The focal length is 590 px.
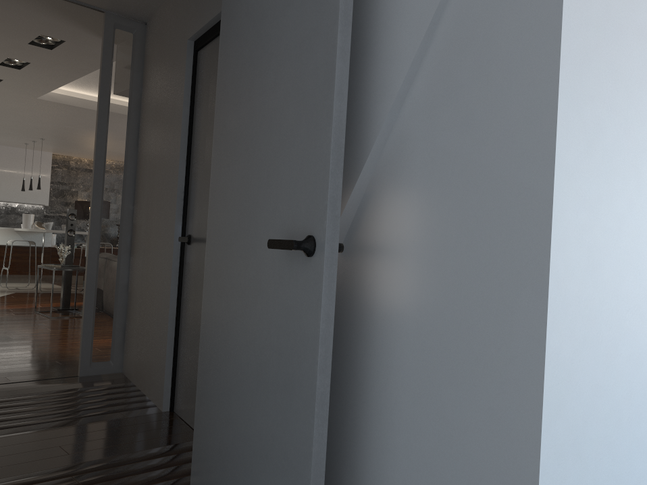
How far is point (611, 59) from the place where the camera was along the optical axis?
122 cm

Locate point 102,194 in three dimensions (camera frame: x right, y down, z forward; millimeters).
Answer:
(-1507, -332, 4293)

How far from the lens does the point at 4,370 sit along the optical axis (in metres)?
4.33

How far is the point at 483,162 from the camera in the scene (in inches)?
51.3

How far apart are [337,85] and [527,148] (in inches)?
22.8

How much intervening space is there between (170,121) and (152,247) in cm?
79

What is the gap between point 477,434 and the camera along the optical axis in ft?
4.19

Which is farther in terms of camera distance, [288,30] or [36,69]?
[36,69]

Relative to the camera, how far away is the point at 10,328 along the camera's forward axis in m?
6.21

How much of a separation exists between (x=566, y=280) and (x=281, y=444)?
0.96m

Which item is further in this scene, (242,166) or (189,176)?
(189,176)

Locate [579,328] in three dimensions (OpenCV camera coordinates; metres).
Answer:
(0.53, 0.18, 1.18)

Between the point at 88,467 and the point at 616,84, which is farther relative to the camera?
the point at 88,467

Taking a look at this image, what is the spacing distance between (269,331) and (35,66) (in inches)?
202

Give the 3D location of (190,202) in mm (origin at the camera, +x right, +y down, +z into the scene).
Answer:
(-729, -222, 3398)

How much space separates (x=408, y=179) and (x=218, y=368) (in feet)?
3.49

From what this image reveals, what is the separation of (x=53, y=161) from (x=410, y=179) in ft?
40.5

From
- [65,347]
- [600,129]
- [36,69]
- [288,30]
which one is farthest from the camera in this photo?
[36,69]

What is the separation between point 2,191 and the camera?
11.6 metres

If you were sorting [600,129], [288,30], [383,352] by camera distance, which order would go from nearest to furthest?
[600,129]
[383,352]
[288,30]

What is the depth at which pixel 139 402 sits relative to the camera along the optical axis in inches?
142

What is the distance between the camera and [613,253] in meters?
1.23

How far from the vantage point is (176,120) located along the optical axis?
3.55m
